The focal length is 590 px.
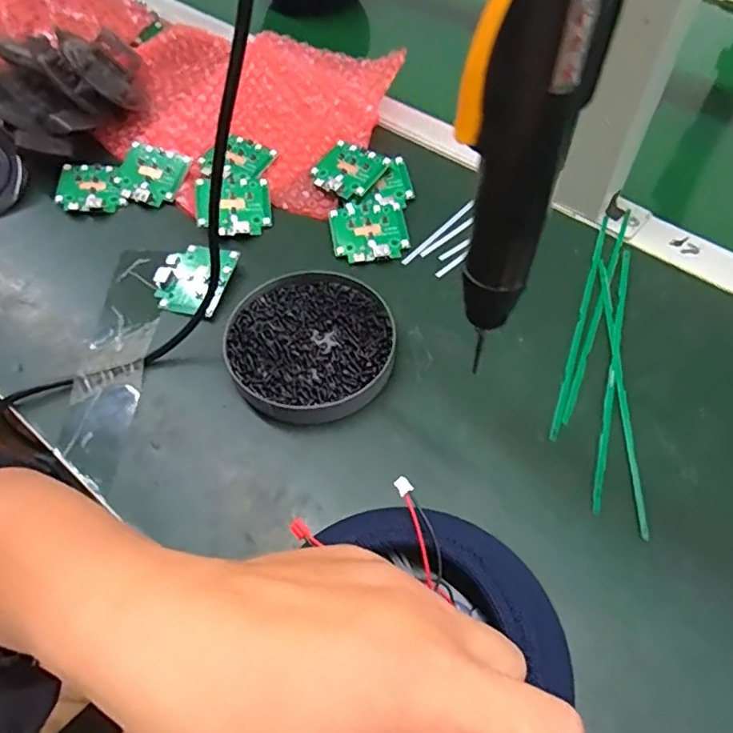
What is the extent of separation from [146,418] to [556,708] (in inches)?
11.92

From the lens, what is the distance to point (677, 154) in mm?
851

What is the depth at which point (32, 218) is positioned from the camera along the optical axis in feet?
1.639

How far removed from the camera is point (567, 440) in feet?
1.213

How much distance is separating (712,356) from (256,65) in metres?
0.462

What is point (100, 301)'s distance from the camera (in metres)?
0.442

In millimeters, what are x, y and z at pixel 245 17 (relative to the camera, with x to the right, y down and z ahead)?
(-49, -142, 239)

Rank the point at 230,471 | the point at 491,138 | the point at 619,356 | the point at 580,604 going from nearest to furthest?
the point at 491,138 < the point at 580,604 < the point at 230,471 < the point at 619,356

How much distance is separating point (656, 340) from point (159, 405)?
1.128ft

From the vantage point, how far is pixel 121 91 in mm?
555

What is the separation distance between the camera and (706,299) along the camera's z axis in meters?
0.434

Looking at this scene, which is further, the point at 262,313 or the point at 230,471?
the point at 262,313

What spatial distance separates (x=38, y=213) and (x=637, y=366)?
49.1cm

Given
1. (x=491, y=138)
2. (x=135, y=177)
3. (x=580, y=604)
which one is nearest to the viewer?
(x=491, y=138)

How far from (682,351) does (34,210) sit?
0.525 meters

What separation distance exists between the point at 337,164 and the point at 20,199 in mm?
274

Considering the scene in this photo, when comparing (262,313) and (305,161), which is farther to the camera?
(305,161)

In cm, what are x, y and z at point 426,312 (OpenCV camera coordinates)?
(4.4, -3.9, 42.8)

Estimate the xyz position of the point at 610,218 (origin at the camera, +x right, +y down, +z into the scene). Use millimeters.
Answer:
(198, -120, 477)

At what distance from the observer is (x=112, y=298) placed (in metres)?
0.444

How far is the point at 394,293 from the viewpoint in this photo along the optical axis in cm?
44.0

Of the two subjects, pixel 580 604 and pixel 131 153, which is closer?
pixel 580 604

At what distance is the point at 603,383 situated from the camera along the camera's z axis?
0.389m
